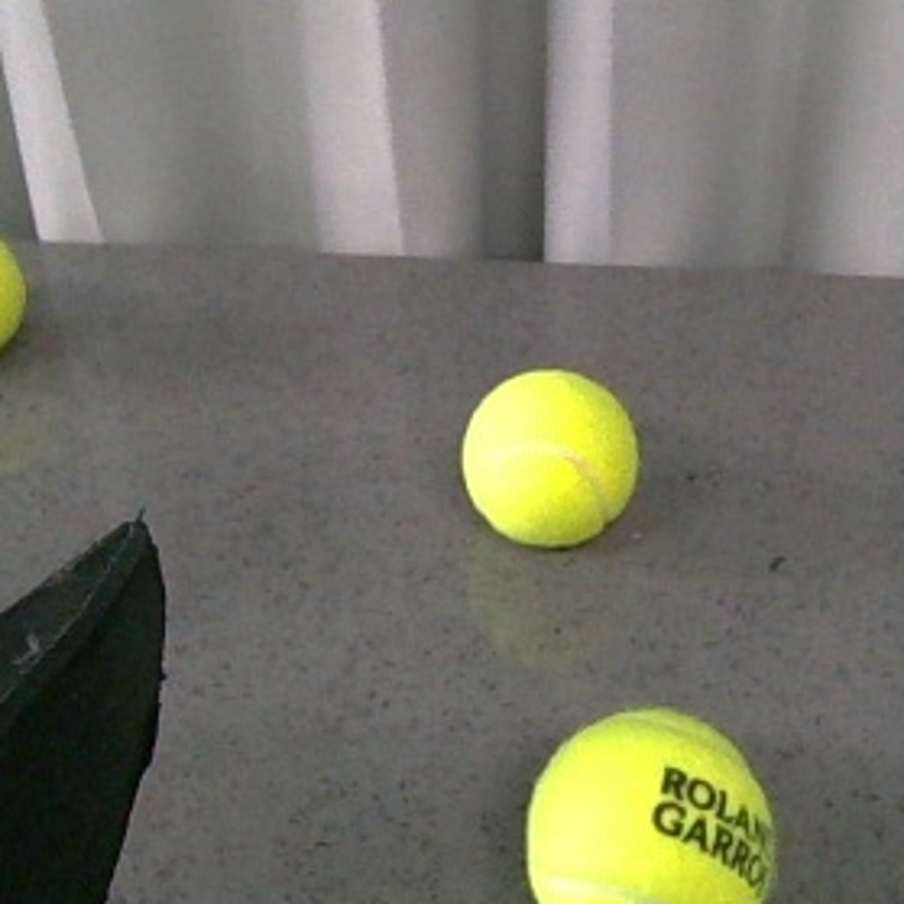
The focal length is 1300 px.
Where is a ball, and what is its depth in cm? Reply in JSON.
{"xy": [649, 831], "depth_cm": 33.4}
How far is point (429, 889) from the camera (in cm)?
38.1
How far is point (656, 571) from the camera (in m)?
0.51
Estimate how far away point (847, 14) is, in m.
0.66
